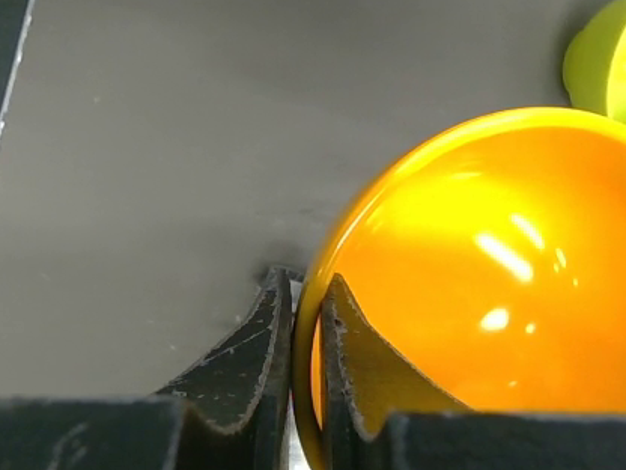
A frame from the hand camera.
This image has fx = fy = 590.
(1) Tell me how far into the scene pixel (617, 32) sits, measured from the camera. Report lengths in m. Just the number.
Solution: 0.356
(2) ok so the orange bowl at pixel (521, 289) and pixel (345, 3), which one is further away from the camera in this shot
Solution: pixel (345, 3)
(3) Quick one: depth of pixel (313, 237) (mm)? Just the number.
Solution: 356
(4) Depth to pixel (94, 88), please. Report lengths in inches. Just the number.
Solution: 10.5
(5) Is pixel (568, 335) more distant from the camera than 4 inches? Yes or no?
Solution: yes
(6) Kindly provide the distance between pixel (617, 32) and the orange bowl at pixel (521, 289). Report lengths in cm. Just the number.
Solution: 26.1
